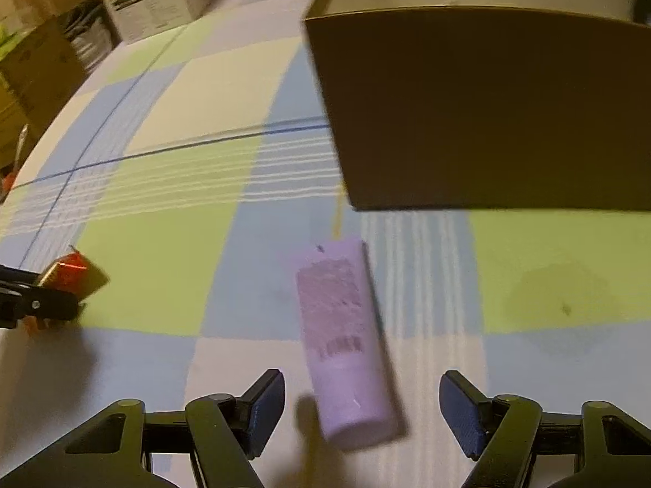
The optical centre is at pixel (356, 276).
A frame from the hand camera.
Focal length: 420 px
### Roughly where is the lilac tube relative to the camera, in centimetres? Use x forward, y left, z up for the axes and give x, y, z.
(17.4, 0.9, -2.2)

